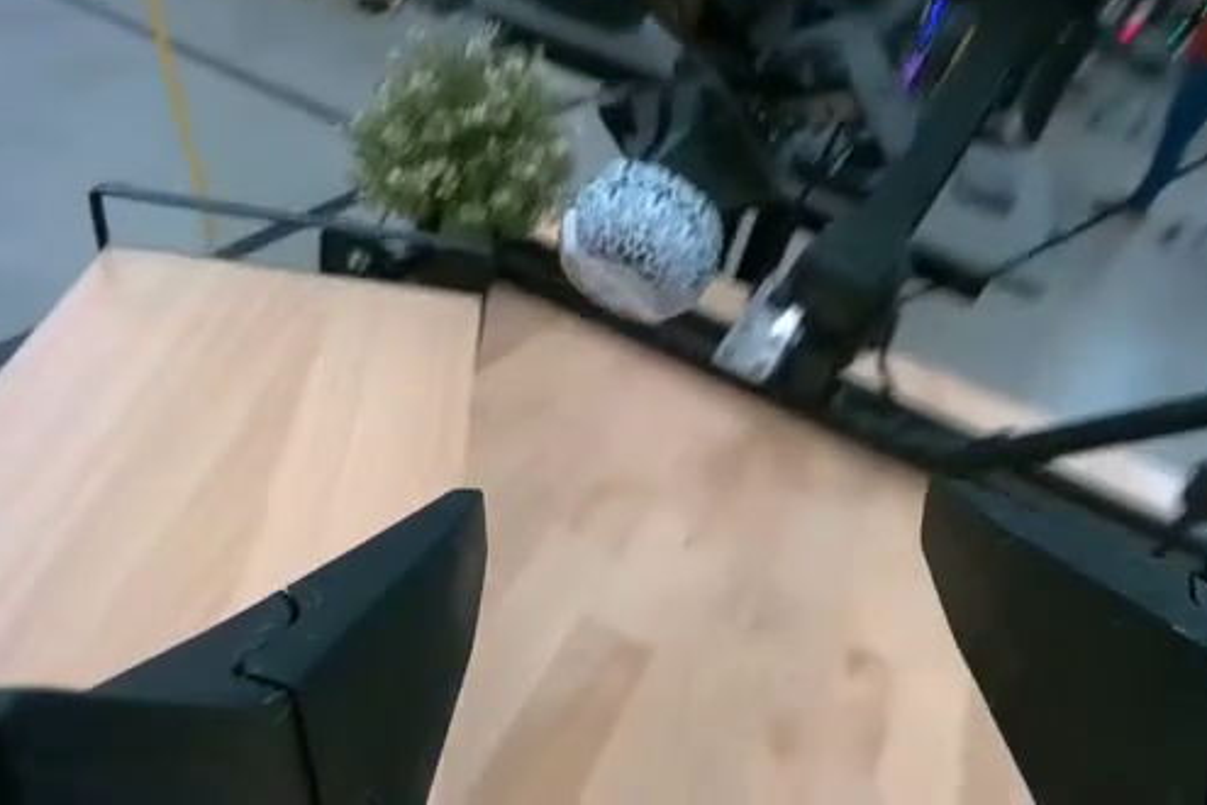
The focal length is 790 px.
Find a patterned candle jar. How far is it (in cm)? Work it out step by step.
Location: (644, 223)
Endpoints: (572, 206), (713, 277)
Size in pixels = sqrt((713 - 572)^2 + (277 - 206)^2) = 158 px
Real size ≈ 6.4 cm
Depth = focal length * real size / size in pixels = 790 * 6.4 / 158 = 32.0 cm
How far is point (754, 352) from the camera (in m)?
0.73
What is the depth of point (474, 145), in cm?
58.7
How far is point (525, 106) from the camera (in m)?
0.60
